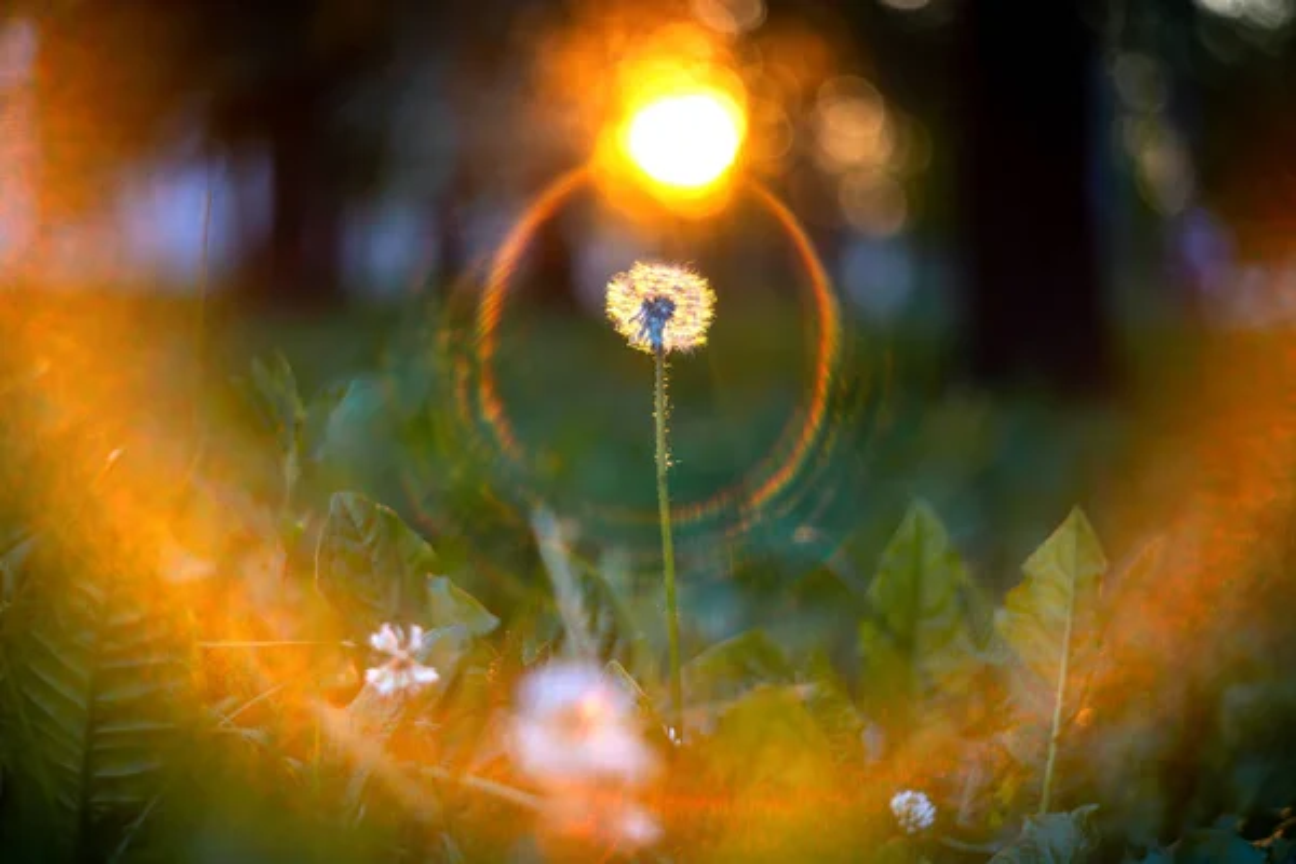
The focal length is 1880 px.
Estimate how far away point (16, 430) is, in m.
0.611
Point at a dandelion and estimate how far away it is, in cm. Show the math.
Pixel: (664, 331)
Endpoints: (655, 266), (681, 737)
Span in the image = sqrt((681 - 655)**2 + (737 - 266)**2) = 472 px
Real span ~ 16.6 cm
Distance from the camera = focal length * real span / span in the image = 1880 * 16.6 / 472 = 66.1 cm
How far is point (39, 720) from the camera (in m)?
0.579
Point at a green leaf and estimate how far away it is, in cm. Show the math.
Pixel: (1055, 631)
Endpoints: (1042, 808), (1072, 510)
Span in the image = sqrt((1072 - 1042)**2 + (808 - 510)**2) = 300 px
Real span ~ 10.9 cm
Distance from the camera = focal length * real span / span in the image = 1880 * 10.9 / 300 = 68.3 cm
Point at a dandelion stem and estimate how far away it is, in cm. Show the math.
Pixel: (666, 556)
Endpoints: (657, 348), (679, 737)
Span in the image = sqrt((679 - 657)**2 + (737 - 348)**2) = 390 px
Real span ~ 13.0 cm
Distance from the camera = focal length * real span / span in the image = 1880 * 13.0 / 390 = 62.7 cm
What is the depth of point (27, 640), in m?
0.577
